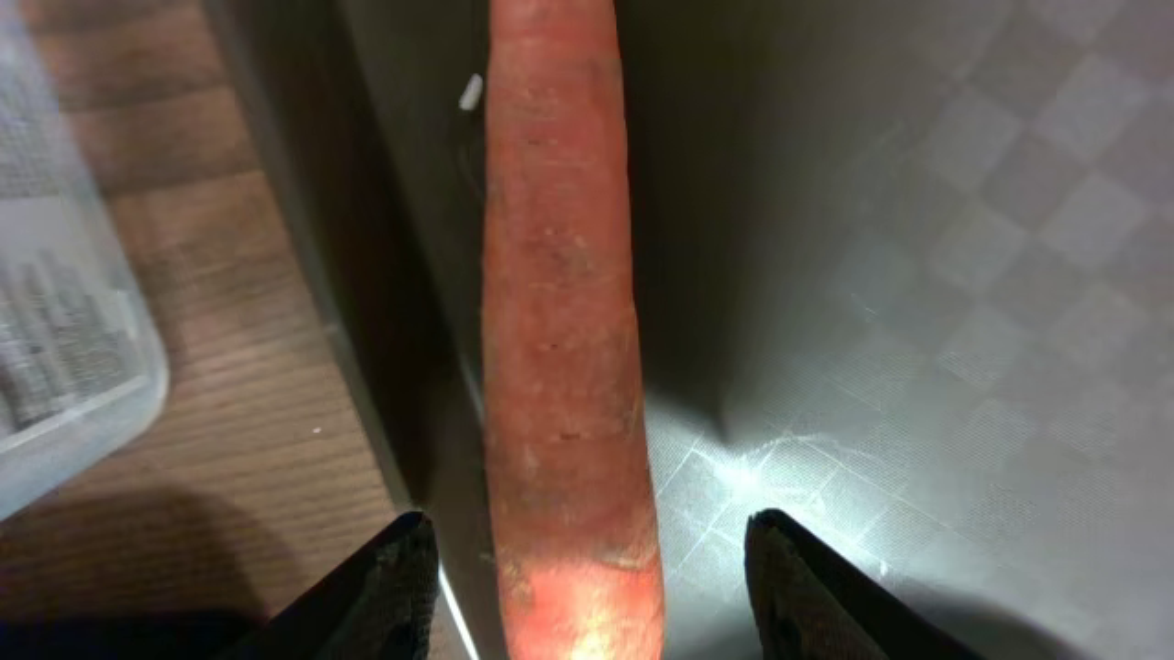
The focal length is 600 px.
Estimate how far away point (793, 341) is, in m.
0.105
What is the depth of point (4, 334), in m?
0.086
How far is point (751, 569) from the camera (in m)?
0.096
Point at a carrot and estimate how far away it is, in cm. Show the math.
Location: (580, 589)
Endpoints: (483, 336), (635, 324)
Apparent span = sqrt((635 - 483)^2 + (336 - 324)^2) = 152 px
Real span ≈ 2.3 cm
Distance = focal length * real span / apparent span = 600 * 2.3 / 152 = 9.1 cm
